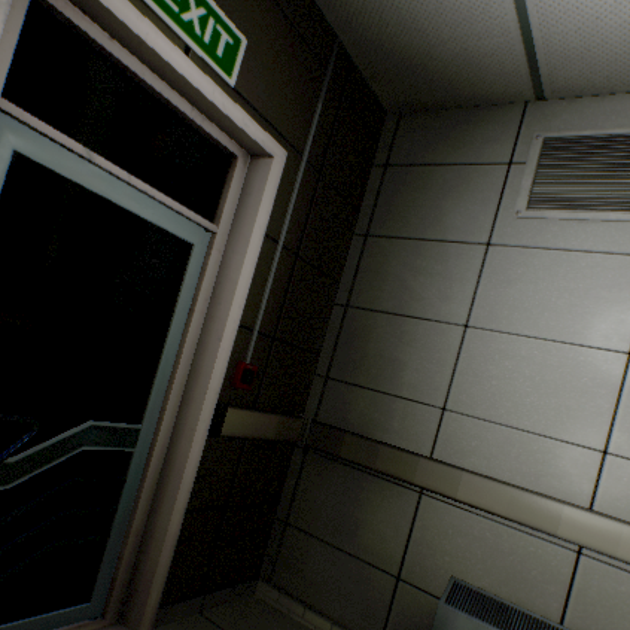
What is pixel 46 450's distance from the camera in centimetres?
196

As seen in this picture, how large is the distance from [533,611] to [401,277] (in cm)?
195

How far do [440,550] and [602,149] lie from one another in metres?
2.28

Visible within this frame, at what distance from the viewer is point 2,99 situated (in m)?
1.72

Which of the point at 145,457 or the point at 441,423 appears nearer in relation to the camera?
the point at 145,457

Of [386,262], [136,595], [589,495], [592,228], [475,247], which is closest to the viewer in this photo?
[589,495]

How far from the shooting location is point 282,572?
9.39 feet

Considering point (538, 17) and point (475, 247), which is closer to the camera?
point (538, 17)

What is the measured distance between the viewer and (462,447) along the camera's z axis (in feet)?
8.17

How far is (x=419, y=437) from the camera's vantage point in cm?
264

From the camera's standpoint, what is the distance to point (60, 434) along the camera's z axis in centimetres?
201

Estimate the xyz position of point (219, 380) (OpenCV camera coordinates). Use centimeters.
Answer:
(-48, 35, 244)

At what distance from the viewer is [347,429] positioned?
290cm

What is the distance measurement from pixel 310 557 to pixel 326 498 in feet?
1.24

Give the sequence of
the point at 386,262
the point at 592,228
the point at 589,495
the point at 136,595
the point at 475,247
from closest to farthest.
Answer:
1. the point at 589,495
2. the point at 136,595
3. the point at 592,228
4. the point at 475,247
5. the point at 386,262

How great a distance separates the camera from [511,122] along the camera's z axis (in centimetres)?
288

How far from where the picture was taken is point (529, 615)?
80.8 inches

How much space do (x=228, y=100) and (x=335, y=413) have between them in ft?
5.89

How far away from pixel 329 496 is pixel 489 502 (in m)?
0.98

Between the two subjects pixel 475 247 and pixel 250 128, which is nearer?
pixel 250 128

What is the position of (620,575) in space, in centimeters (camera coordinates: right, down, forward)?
(138, 118, 195)

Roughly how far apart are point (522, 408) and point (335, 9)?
2268mm

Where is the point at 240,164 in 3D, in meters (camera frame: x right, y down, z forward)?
(-0.37, -0.74, 2.57)
